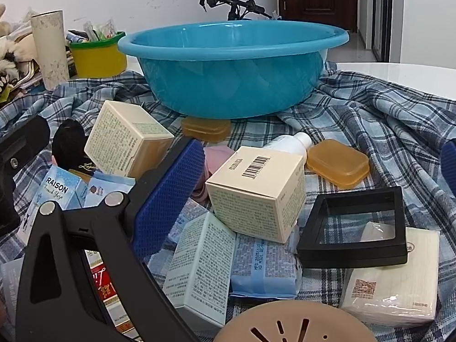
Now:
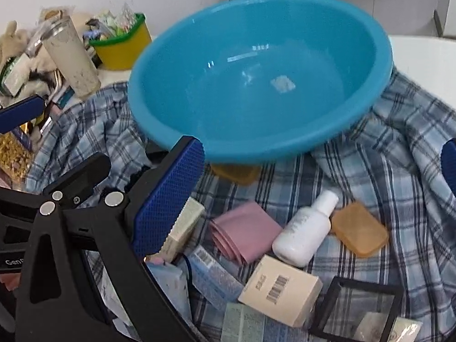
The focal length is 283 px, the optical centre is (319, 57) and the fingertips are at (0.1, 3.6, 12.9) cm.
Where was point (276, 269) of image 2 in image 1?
[255, 152]
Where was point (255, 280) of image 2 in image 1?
[230, 163]
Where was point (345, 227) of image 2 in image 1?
[321, 157]
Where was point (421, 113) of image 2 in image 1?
[379, 84]
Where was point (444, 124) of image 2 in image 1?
[401, 91]
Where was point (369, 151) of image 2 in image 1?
[336, 107]
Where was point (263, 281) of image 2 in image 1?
[238, 162]
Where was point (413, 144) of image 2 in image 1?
[376, 97]
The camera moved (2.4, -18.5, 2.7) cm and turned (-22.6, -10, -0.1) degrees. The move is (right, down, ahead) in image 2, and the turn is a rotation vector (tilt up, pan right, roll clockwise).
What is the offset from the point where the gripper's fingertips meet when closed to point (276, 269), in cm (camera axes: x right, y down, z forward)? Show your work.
In image 1: (255, 152)
Lens distortion: too large to triangulate
Depth ≈ 18.2 cm
Right of the camera ≈ -3.5 cm
Down from the camera ≈ 17.3 cm
Offset = (right, down, depth) - fingertips = (-3.5, 17.3, 18.2) - (0.1, 3.6, 12.9) = (-3.6, 13.7, 5.3) cm
If I closed now, would that point be between the fingertips? no
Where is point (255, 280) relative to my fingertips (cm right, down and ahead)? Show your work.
In image 1: (230, 163)
Lens distortion: too large to triangulate
Depth ≈ 17.3 cm
Right of the camera ≈ -5.2 cm
Down from the camera ≈ 18.2 cm
Offset = (right, down, depth) - fingertips = (-5.2, 18.2, 17.3) - (0.1, 3.6, 12.9) = (-5.3, 14.6, 4.4) cm
If I closed now, would that point be between the fingertips? no
